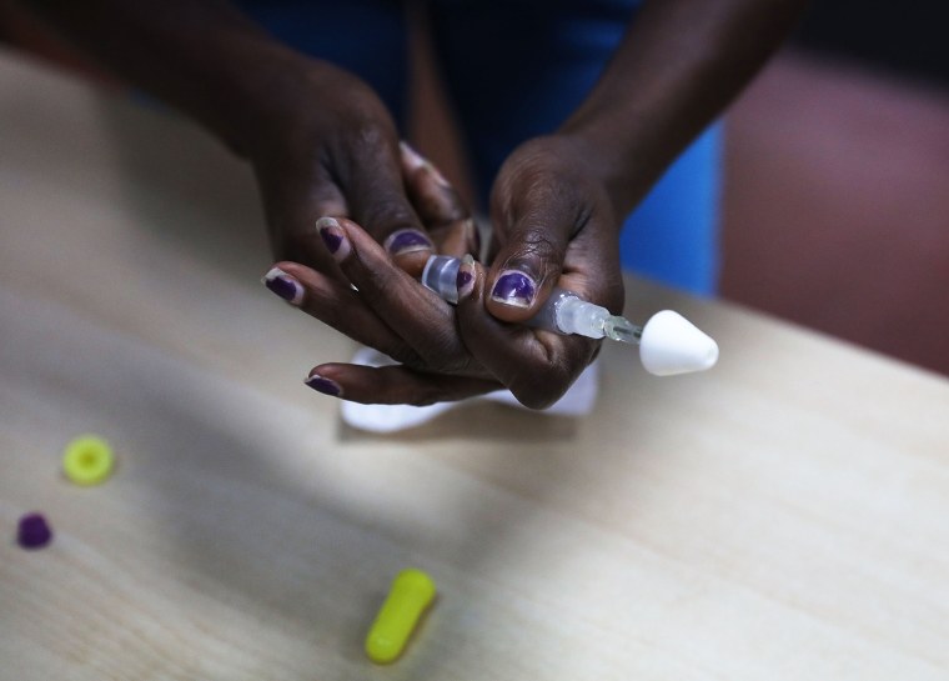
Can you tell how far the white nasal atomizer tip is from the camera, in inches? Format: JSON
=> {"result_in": 18.9}
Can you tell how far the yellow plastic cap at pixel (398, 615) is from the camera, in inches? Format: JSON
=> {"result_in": 21.1}
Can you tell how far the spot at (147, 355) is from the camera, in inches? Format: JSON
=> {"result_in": 25.4}
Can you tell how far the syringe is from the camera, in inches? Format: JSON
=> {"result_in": 20.3}
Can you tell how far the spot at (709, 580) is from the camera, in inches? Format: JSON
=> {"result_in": 22.1}
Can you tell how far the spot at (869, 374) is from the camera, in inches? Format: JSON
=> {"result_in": 25.5}
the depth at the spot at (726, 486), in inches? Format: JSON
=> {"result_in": 23.6}
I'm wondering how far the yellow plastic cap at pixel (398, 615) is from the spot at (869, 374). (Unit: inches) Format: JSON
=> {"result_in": 10.1}
